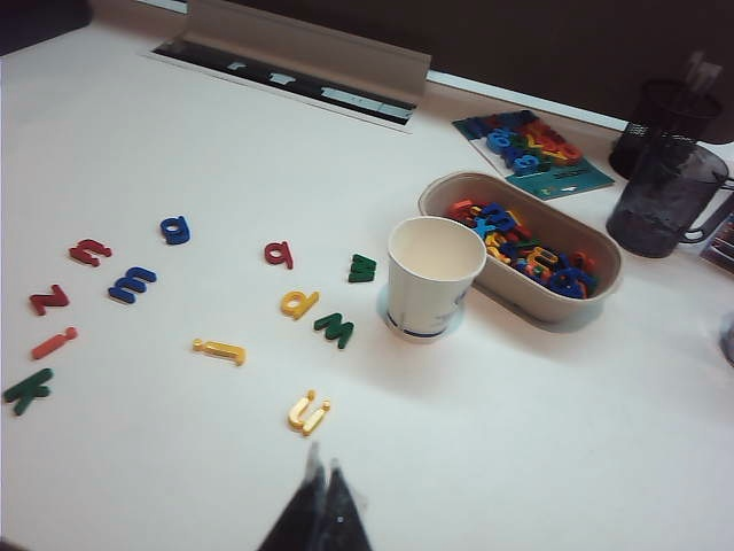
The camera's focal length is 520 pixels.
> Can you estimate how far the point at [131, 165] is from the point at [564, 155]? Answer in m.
0.501 m
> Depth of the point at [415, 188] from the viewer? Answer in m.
0.582 m
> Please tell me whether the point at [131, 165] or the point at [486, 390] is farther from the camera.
the point at [131, 165]
